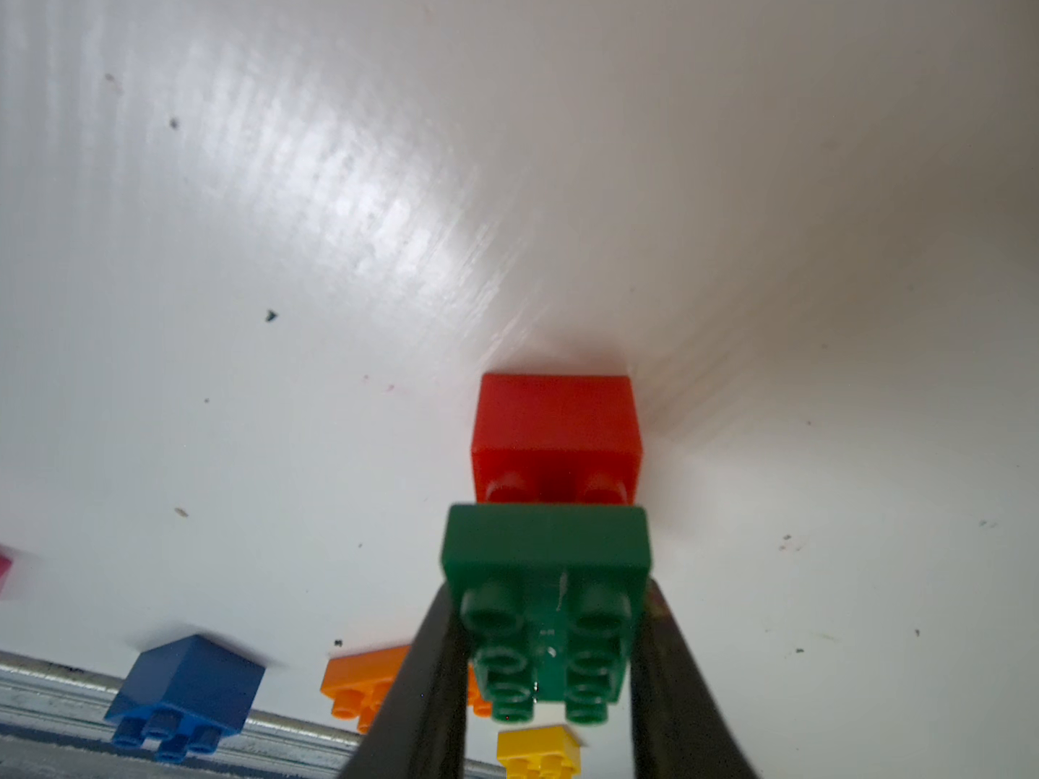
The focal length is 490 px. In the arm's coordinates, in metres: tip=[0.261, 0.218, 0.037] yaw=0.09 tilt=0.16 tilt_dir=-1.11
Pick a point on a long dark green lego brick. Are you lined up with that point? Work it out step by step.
Long dark green lego brick: pixel (545, 569)
Where the gripper would land: (543, 616)
Gap right in the picture ≈ 0.000 m
Gap up in the picture ≈ 0.027 m
Picture right, in the arm's axes = (cos(yaw), sin(yaw)) = (cos(0.09), sin(0.09)) = (0.996, 0.090)
Picture up, in the arm's axes = (-sin(yaw), cos(yaw)) = (-0.090, 0.996)
Move = gap right × picture right + gap up × picture up = 0.000 × (0.996, 0.090) + 0.027 × (-0.090, 0.996) = (-0.002, 0.027) m
New position = tip + move = (0.261, 0.218) + (-0.002, 0.027) = (0.259, 0.245) m
Length of the move = √((-0.002)² + 0.027²) = 0.027 m
Lined up (within 0.02 m)? 0.027 ≥ 0.02, so no
